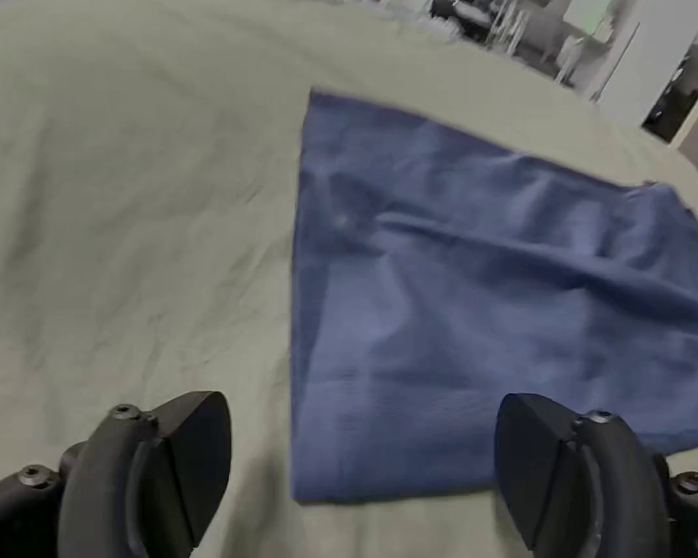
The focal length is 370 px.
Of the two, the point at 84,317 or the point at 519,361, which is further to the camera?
the point at 519,361

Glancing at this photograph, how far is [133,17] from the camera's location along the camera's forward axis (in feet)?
0.94

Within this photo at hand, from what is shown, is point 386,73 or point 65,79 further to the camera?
point 386,73

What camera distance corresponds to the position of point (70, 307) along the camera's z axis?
0.12m

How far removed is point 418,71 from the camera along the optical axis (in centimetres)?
36.3

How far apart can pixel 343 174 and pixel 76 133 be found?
0.546 feet

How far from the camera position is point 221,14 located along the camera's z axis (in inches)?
13.14

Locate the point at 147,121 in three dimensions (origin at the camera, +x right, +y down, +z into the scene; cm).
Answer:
(-12.7, -9.4, 19.3)

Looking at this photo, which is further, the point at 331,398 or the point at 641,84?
the point at 641,84

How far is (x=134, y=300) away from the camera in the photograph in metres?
0.13

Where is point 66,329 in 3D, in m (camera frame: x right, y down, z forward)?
(-0.107, 0.023, 0.114)

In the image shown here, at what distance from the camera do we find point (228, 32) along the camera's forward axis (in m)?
0.30

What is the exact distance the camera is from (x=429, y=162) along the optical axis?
9.17 inches

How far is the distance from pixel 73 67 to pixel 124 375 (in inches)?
10.18

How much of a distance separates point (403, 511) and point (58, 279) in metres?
0.16

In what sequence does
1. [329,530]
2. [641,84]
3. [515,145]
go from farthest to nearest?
1. [641,84]
2. [515,145]
3. [329,530]

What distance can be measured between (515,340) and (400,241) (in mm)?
77

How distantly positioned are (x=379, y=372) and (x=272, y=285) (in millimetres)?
57

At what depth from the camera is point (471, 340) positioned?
16.1 cm

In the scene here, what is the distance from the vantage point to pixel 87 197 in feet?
0.49

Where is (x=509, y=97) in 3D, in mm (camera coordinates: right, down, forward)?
(211, -235, 412)

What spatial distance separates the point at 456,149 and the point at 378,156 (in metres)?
0.07

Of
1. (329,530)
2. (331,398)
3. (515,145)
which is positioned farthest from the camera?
(515,145)
